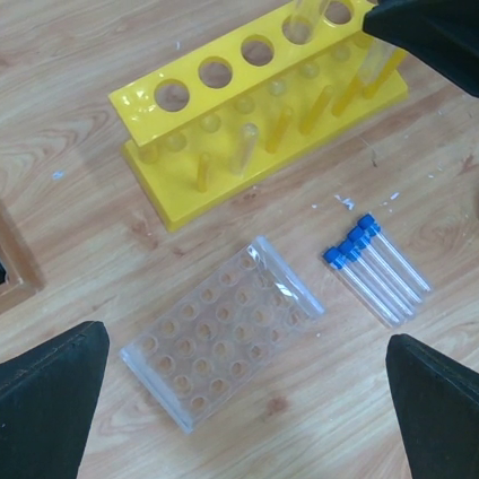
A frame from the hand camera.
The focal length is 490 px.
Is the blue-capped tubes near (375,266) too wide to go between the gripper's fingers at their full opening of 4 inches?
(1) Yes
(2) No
(2)
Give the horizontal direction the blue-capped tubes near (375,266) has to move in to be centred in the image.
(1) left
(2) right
(1)
